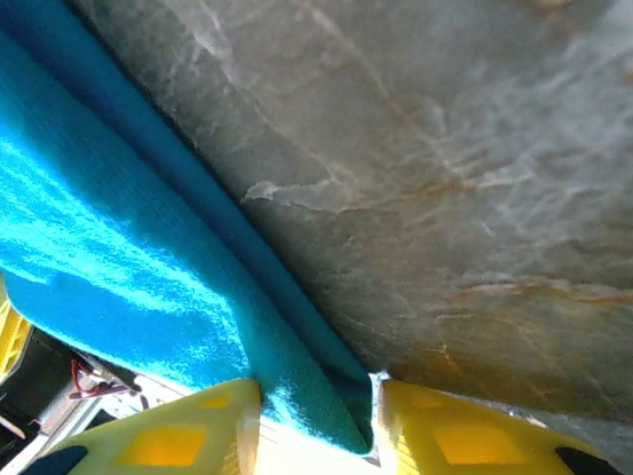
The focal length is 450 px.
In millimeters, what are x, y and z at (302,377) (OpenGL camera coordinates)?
(-3, -26, -82)

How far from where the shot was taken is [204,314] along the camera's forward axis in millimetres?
89

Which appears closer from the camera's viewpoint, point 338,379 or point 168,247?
point 168,247

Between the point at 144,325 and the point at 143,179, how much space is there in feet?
0.210

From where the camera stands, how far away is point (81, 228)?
0.281 feet

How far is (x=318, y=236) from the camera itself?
6.2 centimetres

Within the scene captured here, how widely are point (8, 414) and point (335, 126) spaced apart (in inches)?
17.07

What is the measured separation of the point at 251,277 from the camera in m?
0.073

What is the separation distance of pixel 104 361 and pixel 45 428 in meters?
0.076

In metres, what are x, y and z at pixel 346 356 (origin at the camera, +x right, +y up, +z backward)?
(0.006, -0.022, -0.085)

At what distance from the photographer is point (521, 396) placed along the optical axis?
6.7cm

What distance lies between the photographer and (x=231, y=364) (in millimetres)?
100

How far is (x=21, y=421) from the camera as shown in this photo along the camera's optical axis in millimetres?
367

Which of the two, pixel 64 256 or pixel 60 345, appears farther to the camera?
pixel 60 345

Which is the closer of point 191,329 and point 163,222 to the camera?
point 163,222

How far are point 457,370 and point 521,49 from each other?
0.054m

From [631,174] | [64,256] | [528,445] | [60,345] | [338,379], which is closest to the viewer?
[631,174]

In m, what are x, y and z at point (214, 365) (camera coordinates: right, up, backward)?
(-0.024, -0.030, -0.105)

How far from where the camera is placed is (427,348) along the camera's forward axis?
0.234 ft

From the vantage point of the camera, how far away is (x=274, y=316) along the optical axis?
7.6cm

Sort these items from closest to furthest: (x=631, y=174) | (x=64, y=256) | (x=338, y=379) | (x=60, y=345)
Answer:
(x=631, y=174)
(x=338, y=379)
(x=64, y=256)
(x=60, y=345)

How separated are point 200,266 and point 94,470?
3.0 cm
